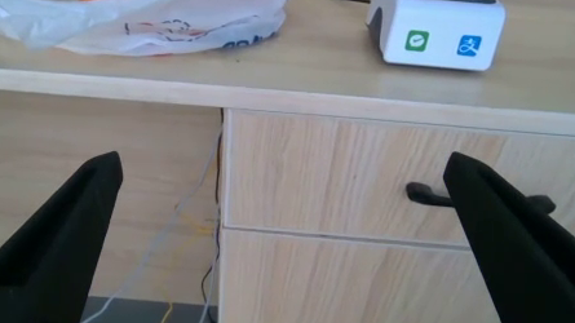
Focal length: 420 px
Which is closer to where the photo was taken from, the spot at pixel column 365, row 12 or the spot at pixel column 18, row 75? -> The spot at pixel column 18, row 75.
The spot at pixel column 63, row 12 is how far from the drawers seen at column 385, row 233? -> Approx. 32.9cm.
I'd like the distance from the camera to the drawers seen at column 385, row 233. -> Approx. 41.8cm.
If I'm looking through this camera, how far away is the spot at pixel column 558, row 203? -> Approx. 40.0cm.
Can you tell how far the spot at pixel column 561, row 131 is from the camera? -> Approx. 35.3cm.
Compute the depth of the spot at pixel column 63, row 12 in camera coordinates. -> Approx. 27.8cm.
Can you see whether the spot at pixel column 549, row 312 or the spot at pixel column 189, row 295 is farther from the camera? -> The spot at pixel column 189, row 295.
